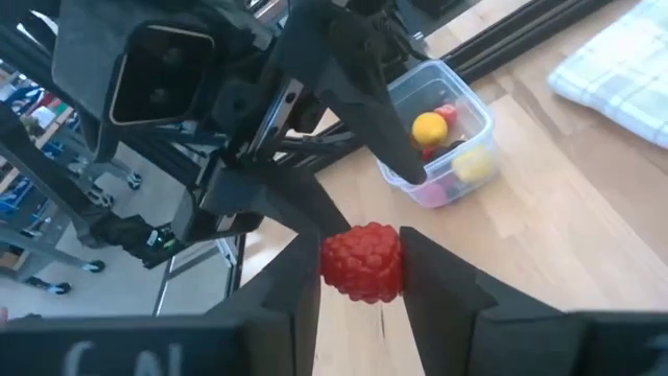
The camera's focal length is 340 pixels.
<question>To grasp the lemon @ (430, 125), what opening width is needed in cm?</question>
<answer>About 4.3 cm</answer>
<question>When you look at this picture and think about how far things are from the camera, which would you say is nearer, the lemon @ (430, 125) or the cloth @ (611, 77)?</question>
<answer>The cloth</answer>
